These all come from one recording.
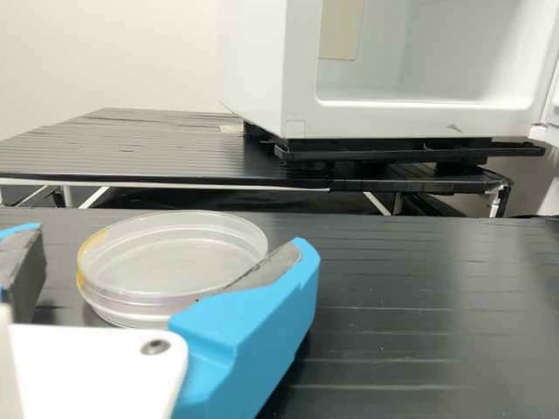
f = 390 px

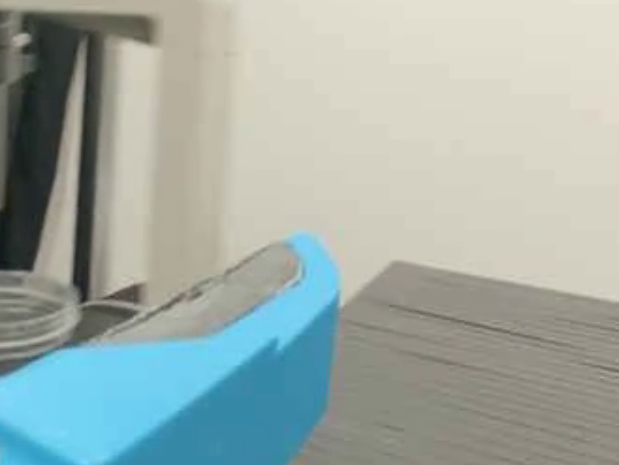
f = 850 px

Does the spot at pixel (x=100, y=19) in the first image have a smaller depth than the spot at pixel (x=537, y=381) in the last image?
no
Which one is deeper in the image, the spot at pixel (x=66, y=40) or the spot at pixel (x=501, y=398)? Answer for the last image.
the spot at pixel (x=66, y=40)
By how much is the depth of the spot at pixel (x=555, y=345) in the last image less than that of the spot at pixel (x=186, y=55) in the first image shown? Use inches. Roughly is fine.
12 in
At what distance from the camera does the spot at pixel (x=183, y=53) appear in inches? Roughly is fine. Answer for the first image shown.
37 in
